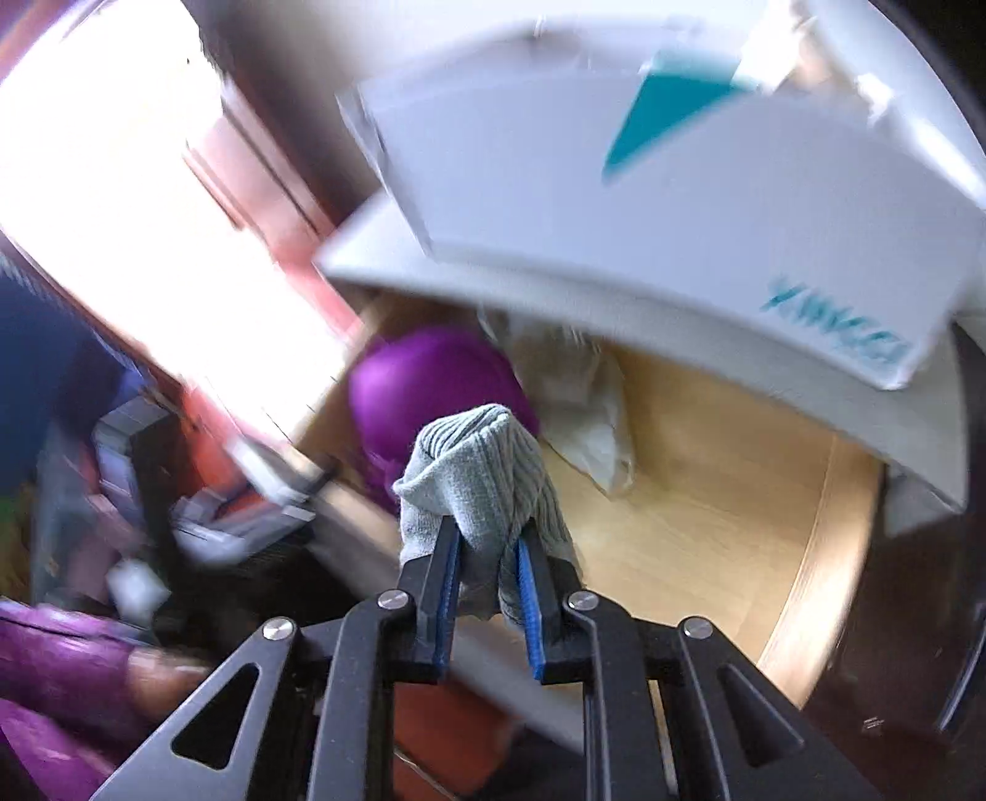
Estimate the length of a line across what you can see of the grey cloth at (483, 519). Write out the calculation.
Actual span: about 5.1 cm
Opposite edges: (402, 548), (555, 495)
Span in pixels = sqrt((555 - 402)^2 + (548 - 495)^2) = 162 px
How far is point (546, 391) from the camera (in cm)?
32.8
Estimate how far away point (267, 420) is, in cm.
112.9
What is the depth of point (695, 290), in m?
0.13
